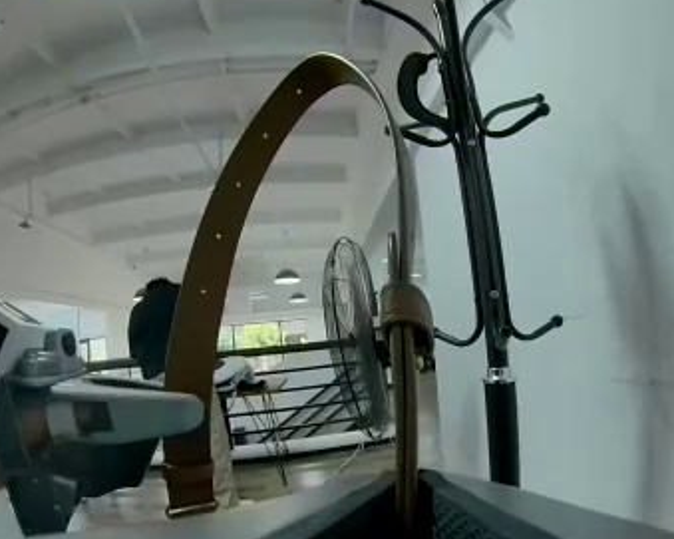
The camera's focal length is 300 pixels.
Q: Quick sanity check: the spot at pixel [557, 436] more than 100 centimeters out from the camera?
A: No.
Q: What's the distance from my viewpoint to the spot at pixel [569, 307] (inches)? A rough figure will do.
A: 24 inches.
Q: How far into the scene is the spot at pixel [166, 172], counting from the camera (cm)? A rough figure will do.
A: 427 centimeters.
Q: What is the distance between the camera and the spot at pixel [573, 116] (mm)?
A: 589 millimeters.
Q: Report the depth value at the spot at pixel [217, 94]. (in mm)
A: 3033 millimeters.
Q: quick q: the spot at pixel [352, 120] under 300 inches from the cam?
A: Yes.
